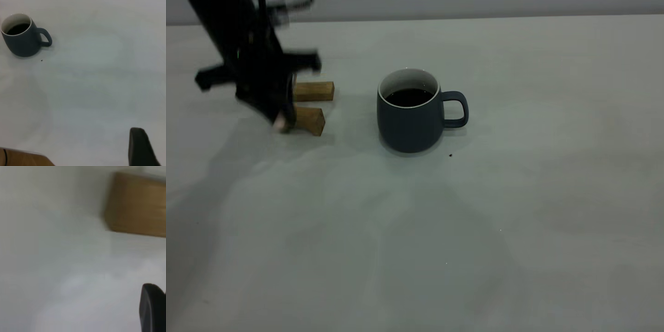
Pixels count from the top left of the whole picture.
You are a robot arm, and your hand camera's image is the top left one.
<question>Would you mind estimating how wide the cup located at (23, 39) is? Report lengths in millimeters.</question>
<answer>Approximately 93 millimeters</answer>
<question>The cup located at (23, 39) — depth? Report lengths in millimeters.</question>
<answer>Approximately 546 millimeters</answer>
